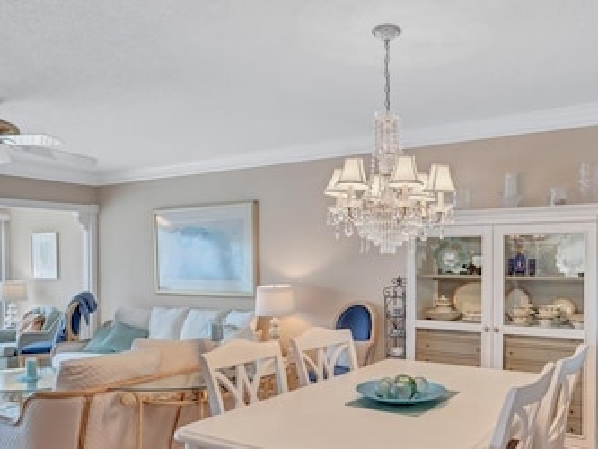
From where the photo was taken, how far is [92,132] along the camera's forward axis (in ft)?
15.2

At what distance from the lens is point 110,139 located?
486cm

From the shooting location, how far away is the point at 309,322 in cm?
485

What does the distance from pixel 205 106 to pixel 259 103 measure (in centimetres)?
38

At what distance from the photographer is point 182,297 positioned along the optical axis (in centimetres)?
600

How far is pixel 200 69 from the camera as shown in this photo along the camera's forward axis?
3080 millimetres

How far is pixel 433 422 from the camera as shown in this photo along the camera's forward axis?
194cm

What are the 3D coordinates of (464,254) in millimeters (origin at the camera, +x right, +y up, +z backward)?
(1163, -210, -3694)

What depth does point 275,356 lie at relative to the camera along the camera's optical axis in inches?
105

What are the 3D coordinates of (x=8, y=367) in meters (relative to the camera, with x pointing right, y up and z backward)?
(-3.20, -1.63, -6.50)

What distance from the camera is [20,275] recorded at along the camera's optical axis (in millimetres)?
8505

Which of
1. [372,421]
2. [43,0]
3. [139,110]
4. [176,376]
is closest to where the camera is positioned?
[372,421]

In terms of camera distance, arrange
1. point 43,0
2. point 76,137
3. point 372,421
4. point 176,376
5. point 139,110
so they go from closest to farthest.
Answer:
point 372,421
point 43,0
point 176,376
point 139,110
point 76,137

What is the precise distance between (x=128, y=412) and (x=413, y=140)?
2763mm

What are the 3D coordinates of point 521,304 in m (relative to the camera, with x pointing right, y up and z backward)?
(1.48, -0.53, -3.41)

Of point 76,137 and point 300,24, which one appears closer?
point 300,24

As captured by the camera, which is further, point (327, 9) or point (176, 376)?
point (176, 376)

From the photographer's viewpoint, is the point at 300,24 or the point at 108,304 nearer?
the point at 300,24

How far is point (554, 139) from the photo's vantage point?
3600 millimetres

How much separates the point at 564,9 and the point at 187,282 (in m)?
4.62

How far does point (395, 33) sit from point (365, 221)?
0.84 metres

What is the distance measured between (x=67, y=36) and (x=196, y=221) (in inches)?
125

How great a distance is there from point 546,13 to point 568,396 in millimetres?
1624
